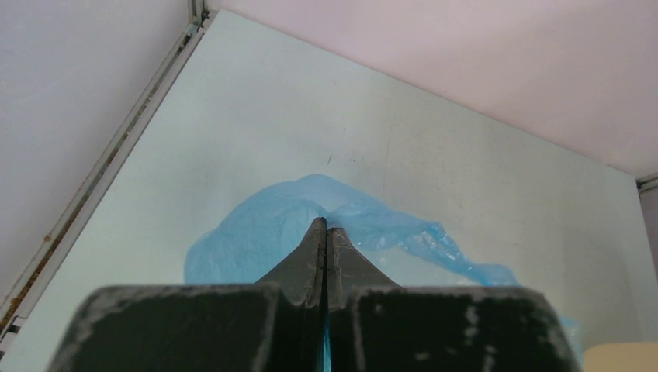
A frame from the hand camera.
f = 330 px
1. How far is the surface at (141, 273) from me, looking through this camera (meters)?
0.48 meters.
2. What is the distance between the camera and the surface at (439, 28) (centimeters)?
64 centimeters.
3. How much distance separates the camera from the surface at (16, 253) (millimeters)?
451 millimeters.
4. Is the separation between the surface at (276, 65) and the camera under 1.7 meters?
Yes.
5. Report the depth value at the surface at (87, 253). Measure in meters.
0.47 meters.
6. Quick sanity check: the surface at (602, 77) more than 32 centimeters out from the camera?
Yes.
